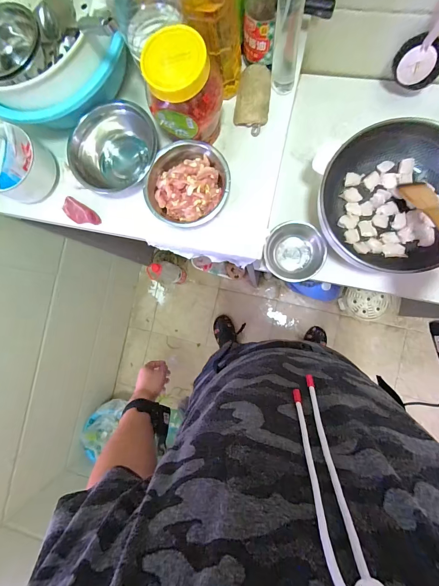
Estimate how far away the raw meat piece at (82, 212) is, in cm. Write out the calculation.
Edge pixels: (64, 202), (100, 224)
Physical size ≈ 8.3 cm
Apparent size = √((100 − 64)² + (224 − 202)²) = 42 px
Focal length ≈ 280 px
Distance = focal length × physical size / apparent size = 280 × 8.3 / 42 = 55.3 cm
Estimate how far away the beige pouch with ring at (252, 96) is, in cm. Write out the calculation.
Edge pixels: (262, 65), (252, 136)
Physical size ≈ 12.8 cm
Apparent size = √((262 − 252)² + (136 − 65)²) = 72 px
Distance = focal length × physical size / apparent size = 280 × 12.8 / 72 = 49.8 cm
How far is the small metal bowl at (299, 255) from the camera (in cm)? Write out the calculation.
Edge pixels: (263, 251), (327, 251)
Physical size ≈ 14.1 cm
Apparent size = 327 − 263 = 64 px
Distance = focal length × physical size / apparent size = 280 × 14.1 / 64 = 61.7 cm
